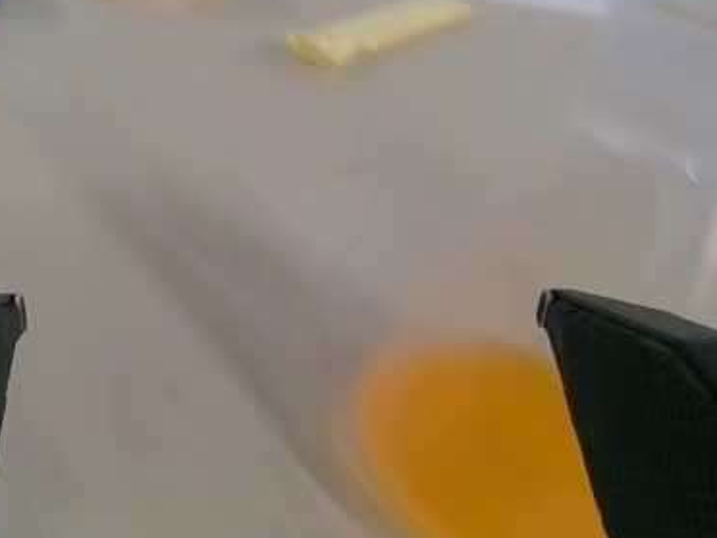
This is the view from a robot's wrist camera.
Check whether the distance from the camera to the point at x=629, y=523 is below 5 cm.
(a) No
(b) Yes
a
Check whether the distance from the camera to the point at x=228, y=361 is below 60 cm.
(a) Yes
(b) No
a
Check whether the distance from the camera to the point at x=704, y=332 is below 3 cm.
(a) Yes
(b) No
b
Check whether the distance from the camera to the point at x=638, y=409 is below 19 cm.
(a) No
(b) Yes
b
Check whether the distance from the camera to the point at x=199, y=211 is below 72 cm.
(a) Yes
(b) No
a
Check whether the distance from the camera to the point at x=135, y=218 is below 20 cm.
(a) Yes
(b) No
b
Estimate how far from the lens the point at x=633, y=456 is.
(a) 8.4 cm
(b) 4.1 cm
a
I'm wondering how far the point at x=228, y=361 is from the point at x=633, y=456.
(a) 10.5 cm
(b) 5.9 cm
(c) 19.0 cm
c
